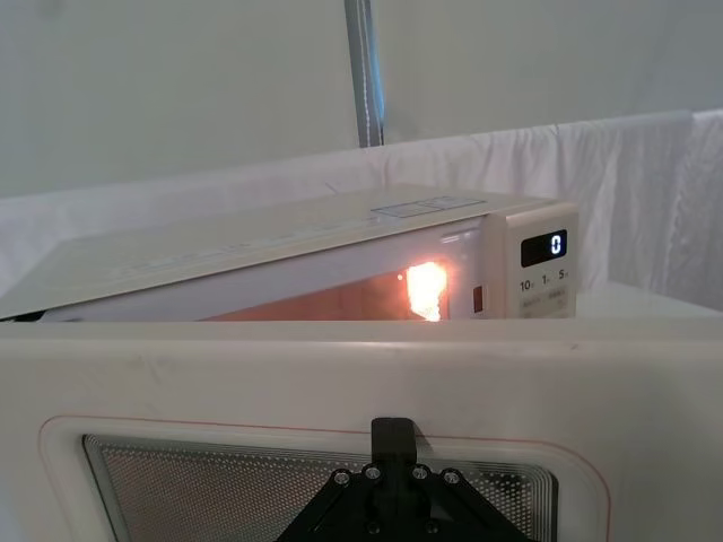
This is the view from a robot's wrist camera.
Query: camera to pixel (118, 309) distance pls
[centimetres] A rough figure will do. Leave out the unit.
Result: 25
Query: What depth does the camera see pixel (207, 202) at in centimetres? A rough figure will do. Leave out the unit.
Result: 59
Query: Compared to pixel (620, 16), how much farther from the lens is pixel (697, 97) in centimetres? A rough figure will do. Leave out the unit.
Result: 17
